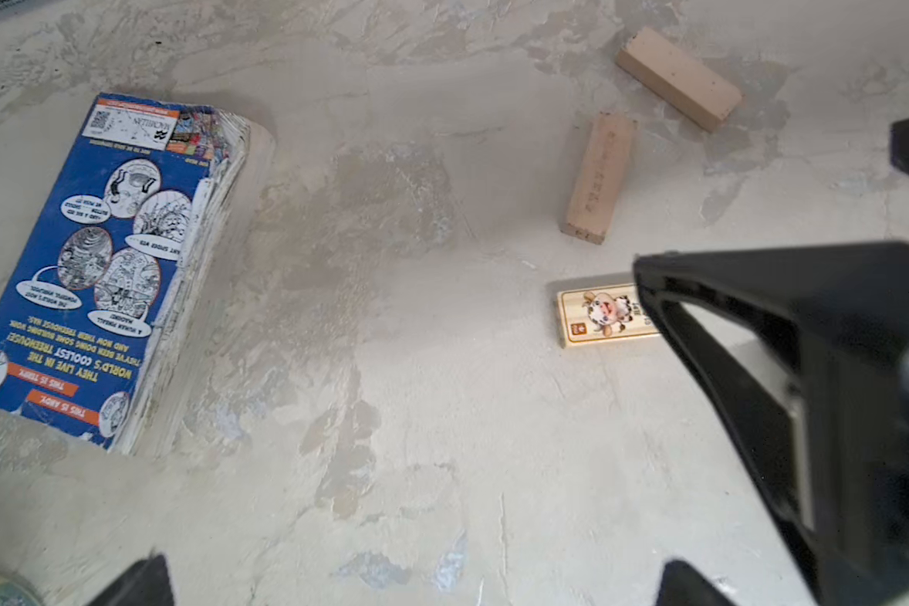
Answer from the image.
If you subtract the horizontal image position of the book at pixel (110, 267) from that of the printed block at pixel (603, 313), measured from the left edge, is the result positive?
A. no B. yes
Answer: B. yes
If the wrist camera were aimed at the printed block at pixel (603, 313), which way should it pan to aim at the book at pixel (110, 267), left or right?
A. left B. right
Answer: A. left
